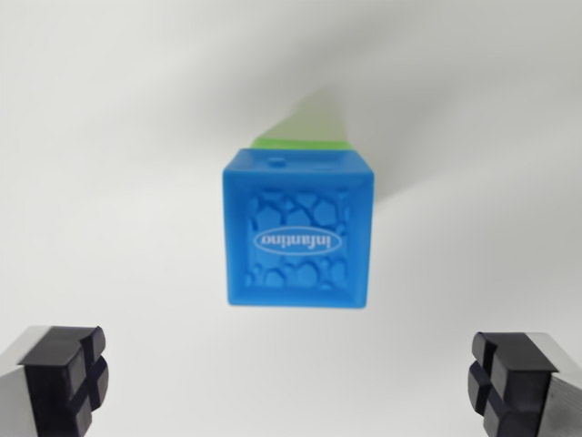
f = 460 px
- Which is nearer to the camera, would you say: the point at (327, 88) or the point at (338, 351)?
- the point at (327, 88)
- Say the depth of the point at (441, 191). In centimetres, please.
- approximately 26.9 cm
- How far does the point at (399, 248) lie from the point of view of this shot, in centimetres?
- approximately 28.0 cm
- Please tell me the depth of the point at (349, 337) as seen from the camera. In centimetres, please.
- approximately 30.0 cm
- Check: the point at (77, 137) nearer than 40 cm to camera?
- yes
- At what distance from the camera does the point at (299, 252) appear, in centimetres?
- approximately 17.1 cm
